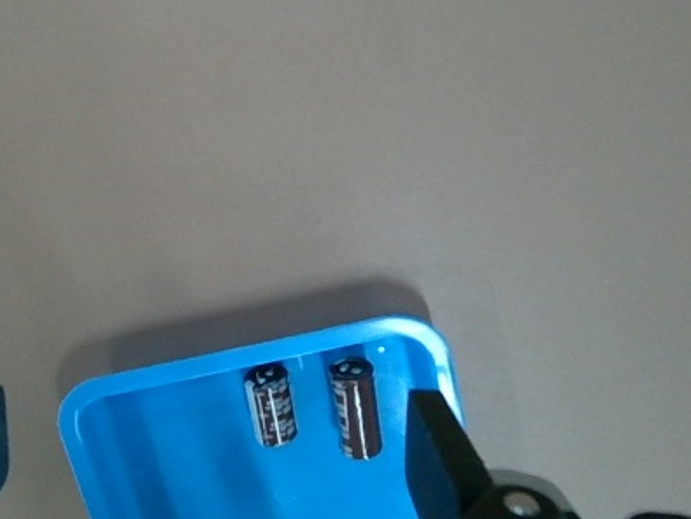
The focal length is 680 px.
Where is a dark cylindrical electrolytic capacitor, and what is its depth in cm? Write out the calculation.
Pixel: (351, 376)
Endpoints: (349, 358), (362, 459)
Apparent size = √((362 - 349)² + (459 - 358)²) = 102 px
Real size ≈ 6.8 cm
Distance = focal length × real size / apparent size = 680 × 6.8 / 102 = 45.3 cm
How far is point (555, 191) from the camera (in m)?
0.436
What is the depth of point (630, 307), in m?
0.453
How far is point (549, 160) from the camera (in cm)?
43.1
